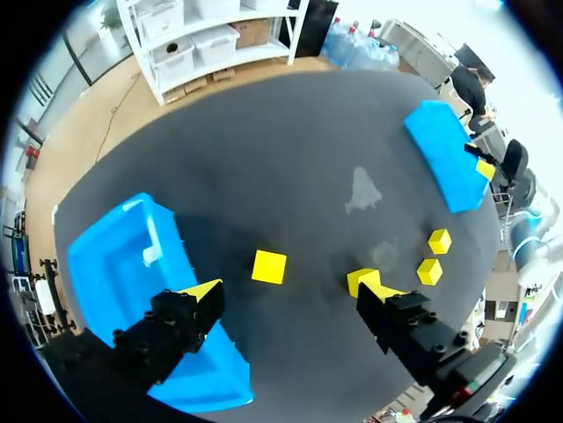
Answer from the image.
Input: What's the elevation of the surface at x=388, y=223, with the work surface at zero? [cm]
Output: Around 0.0 centimetres.
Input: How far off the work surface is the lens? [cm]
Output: Around 21.4 centimetres.
